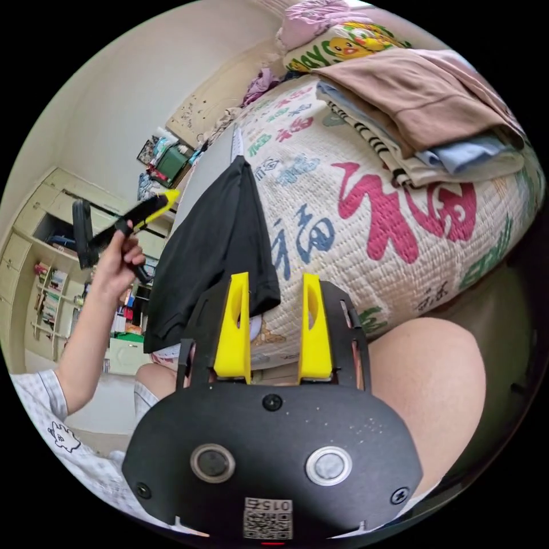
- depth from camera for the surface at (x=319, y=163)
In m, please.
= 0.293
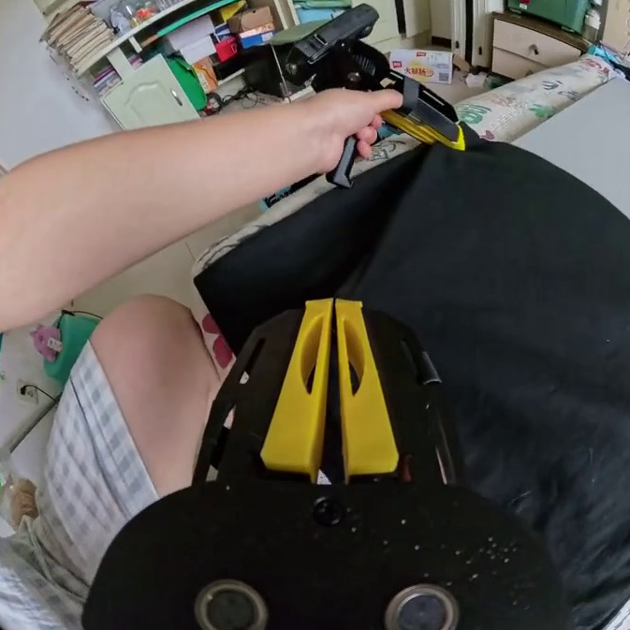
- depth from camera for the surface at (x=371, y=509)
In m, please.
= 0.045
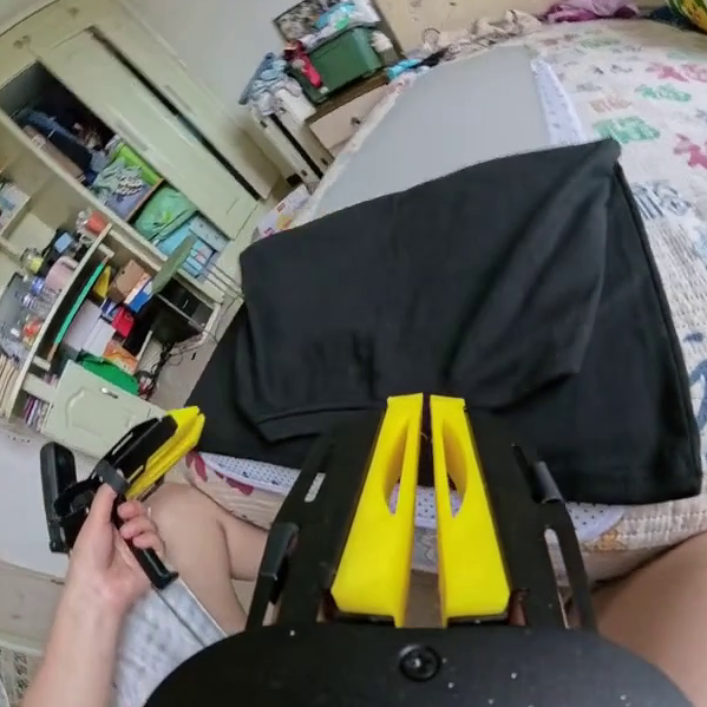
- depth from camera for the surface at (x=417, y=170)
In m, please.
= 0.728
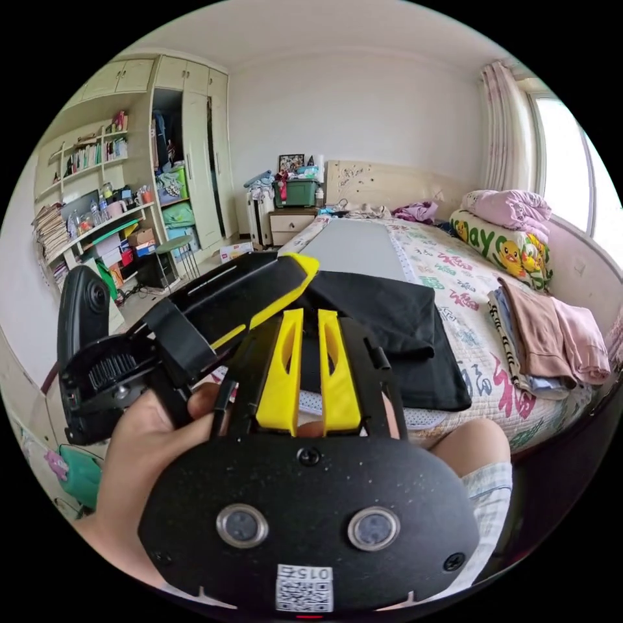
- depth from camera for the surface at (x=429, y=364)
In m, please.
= 0.440
